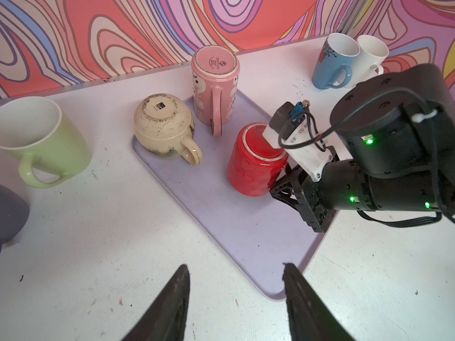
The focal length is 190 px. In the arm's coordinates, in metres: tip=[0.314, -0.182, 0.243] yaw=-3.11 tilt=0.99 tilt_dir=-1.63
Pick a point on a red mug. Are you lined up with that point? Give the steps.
Red mug: at (253, 165)
Where the gripper would land if lowered vertically: (213, 283)
Gap right in the picture ≈ 0.044 m
Gap up in the picture ≈ 0.136 m
Picture right, in the arm's axes = (cos(yaw), sin(yaw)) = (cos(-3.11), sin(-3.11)) = (-1.000, -0.032)
Picture up, in the arm's axes = (-sin(yaw), cos(yaw)) = (0.032, -1.000)
Move = gap right · picture right + gap up · picture up = 0.044 · (-1.000, -0.032) + 0.136 · (0.032, -1.000) = (-0.040, -0.137) m
Goal = tip + move = (0.314, -0.182) + (-0.040, -0.137) = (0.274, -0.319) m
Length of the move = √((-0.040)² + (-0.137)²) = 0.143 m
Lined up (within 0.02 m)? 0.143 ≥ 0.02, so no
